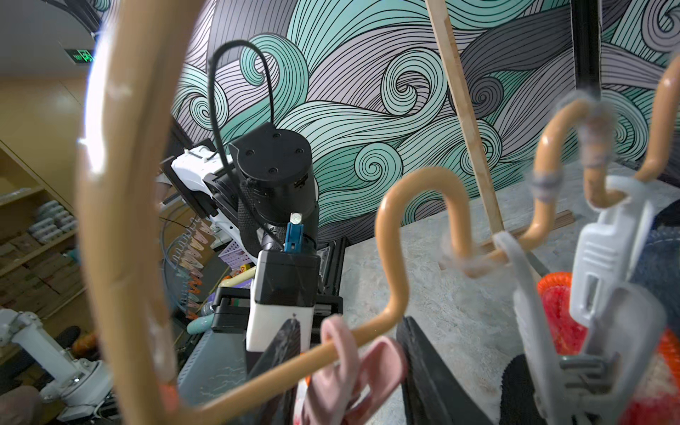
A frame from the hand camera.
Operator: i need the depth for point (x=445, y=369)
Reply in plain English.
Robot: The scene depth at point (x=445, y=369) is 66 mm.
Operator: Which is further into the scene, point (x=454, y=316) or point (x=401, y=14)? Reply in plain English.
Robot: Ranking point (x=454, y=316) and point (x=401, y=14) by depth, the farther comes out as point (x=401, y=14).
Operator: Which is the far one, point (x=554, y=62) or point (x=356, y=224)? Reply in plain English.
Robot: In terms of distance to the camera, between point (x=554, y=62) and point (x=356, y=224) the larger belongs to point (x=356, y=224).
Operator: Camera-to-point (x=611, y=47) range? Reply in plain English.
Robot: The distance from the camera to point (x=611, y=47) is 494 mm.
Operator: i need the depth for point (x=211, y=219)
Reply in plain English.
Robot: Point (x=211, y=219) lies at roughly 449 mm from the camera.
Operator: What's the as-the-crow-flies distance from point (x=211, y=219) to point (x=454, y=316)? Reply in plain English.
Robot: The actual distance between point (x=211, y=219) and point (x=454, y=316) is close to 492 mm.
